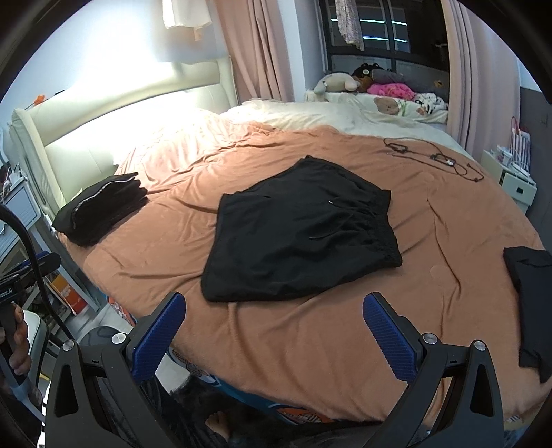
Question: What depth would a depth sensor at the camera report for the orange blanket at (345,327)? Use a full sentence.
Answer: The depth of the orange blanket at (345,327) is 9.5 inches.

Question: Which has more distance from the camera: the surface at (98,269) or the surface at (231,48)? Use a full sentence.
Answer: Comparing the surface at (98,269) and the surface at (231,48), the more distant object is the surface at (231,48).

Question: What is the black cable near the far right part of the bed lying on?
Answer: the orange bedspread

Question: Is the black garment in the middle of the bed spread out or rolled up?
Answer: spread out

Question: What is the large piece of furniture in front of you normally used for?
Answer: sleeping

